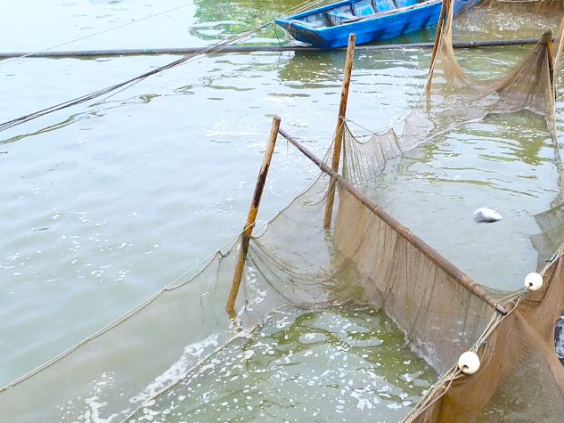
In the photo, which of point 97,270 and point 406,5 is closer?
point 97,270

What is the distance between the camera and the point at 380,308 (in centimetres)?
582

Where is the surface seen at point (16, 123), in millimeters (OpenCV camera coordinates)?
(-3569, -1182, 9501)

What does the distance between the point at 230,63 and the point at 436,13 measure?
4.97 metres

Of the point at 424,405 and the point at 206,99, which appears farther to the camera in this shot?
the point at 206,99

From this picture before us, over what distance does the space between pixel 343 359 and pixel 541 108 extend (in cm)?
601

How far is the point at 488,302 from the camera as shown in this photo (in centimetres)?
407

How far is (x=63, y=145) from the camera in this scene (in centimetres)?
1067

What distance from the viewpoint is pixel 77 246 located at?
7.89 m

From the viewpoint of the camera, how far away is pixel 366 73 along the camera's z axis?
43.5ft

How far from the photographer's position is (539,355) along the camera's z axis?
147 inches

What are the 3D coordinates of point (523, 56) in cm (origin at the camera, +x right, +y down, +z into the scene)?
(526, -340, 1354)

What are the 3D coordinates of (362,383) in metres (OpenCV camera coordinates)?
(0.69, 1.48, 5.37)

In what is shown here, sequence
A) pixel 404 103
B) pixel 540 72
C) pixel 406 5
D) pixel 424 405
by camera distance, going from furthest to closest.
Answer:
pixel 406 5 > pixel 404 103 > pixel 540 72 > pixel 424 405

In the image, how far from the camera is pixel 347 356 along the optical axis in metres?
5.67

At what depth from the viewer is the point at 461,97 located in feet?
33.5

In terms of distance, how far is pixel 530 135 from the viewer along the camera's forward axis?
962 cm

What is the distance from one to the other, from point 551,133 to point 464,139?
153cm

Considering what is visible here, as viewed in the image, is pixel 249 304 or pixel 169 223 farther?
pixel 169 223

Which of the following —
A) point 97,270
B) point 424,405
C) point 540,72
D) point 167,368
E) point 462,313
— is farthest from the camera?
point 540,72

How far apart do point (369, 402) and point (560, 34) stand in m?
8.54

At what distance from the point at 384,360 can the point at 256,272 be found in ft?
4.69

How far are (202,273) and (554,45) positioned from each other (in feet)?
30.2
